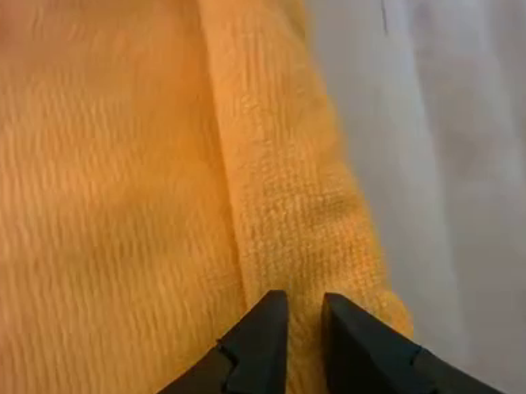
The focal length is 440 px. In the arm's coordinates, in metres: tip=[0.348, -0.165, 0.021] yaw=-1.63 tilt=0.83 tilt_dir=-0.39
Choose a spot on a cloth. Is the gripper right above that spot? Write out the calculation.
Cloth: at (91, 183)
Spot straight below the gripper: (305, 310)
Error right in the picture ≈ -0.055 m
Error up in the picture ≈ 0.030 m
Picture right, in the arm's axes = (cos(yaw), sin(yaw)) = (cos(-1.63), sin(-1.63)) = (-0.059, -0.998)
Picture up, in the arm's axes = (-sin(yaw), cos(yaw)) = (0.998, -0.059)
Move = error right * picture right + error up * picture up = -0.055 * (-0.059, -0.998) + 0.030 * (0.998, -0.059) = (0.033, 0.053) m
Goal = tip + move = (0.348, -0.165) + (0.033, 0.053) = (0.381, -0.112) m
Length of the move = sqrt(0.033^2 + 0.053^2) = 0.062 m
Lined up (within 0.02 m)? 0.062 >= 0.02, so no
